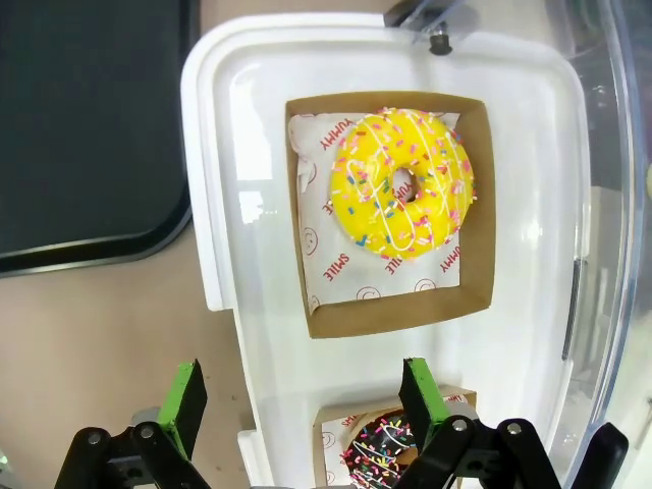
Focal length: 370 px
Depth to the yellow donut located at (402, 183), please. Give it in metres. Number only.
0.25

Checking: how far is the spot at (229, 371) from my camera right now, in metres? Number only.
0.26

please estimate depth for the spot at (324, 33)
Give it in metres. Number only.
0.20

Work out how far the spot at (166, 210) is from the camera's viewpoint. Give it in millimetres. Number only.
227

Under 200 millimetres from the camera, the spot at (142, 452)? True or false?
True

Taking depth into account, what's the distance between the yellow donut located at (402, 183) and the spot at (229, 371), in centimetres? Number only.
18

